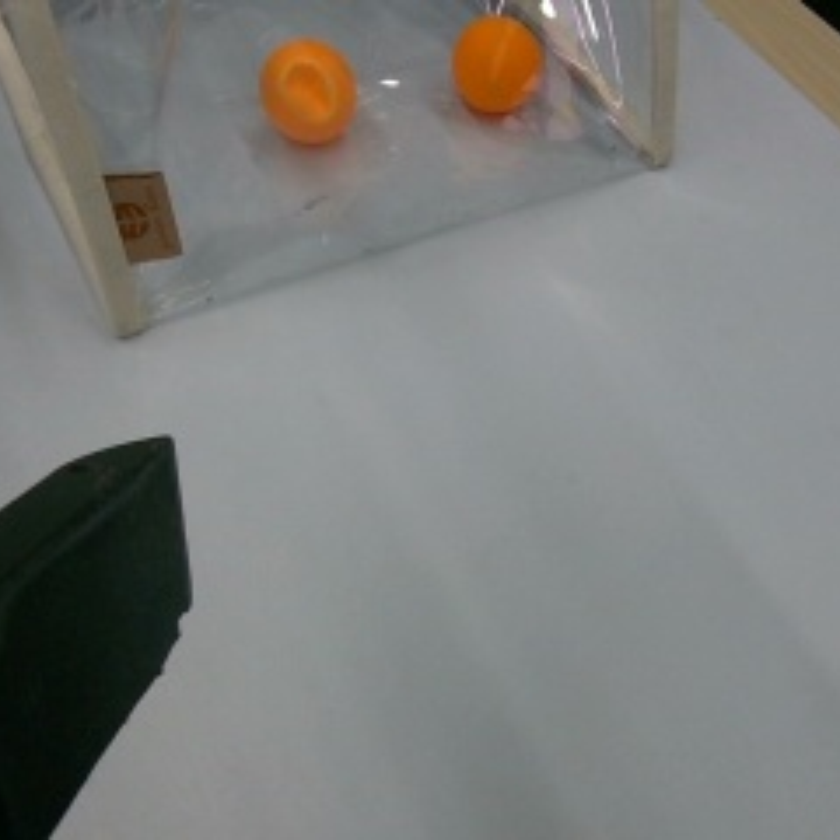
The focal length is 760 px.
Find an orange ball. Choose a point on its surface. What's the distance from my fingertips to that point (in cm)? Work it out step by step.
Where the fingertips would meet: pixel (541, 463), depth ≈ 11.2 cm
Orange ball: pixel (309, 92), depth ≈ 31.4 cm
Forward = object depth - fingertip depth = 31.4 - 11.2 = 20.2 cm
Right of the fingertips ≈ -8.0 cm
Down from the fingertips ≈ -14.2 cm
Total distance = √(forward² + right² + down²) = √(20.2² + (-8.0)² + (-14.2)²) = 26.0 cm
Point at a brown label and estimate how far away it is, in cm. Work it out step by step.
Pixel: (134, 190)
Opposite edges: (134, 177), (154, 258)
Apparent span = √((154 - 134)² + (258 - 177)²) = 83 px
Actual span ≈ 2.8 cm
Depth = focal length × actual span / apparent span = 760 × 2.8 / 83 = 25.6 cm
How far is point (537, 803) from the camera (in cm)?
20.9
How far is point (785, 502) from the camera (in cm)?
26.7
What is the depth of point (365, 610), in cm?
23.1
